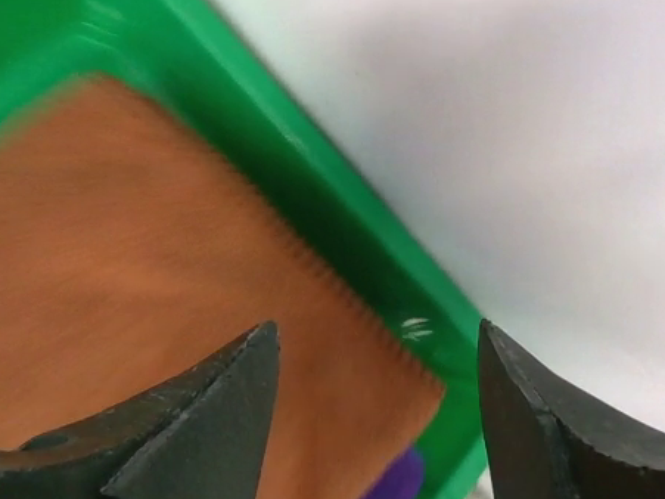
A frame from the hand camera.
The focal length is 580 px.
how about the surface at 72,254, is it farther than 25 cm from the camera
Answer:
no
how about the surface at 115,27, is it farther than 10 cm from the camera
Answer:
yes
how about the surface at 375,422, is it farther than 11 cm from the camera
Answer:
yes
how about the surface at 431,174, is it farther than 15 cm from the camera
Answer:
yes
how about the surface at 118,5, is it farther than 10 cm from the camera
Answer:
yes
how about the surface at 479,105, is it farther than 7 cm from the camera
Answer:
yes
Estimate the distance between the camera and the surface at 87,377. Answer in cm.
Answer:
19
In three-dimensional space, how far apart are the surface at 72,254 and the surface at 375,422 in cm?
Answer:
12
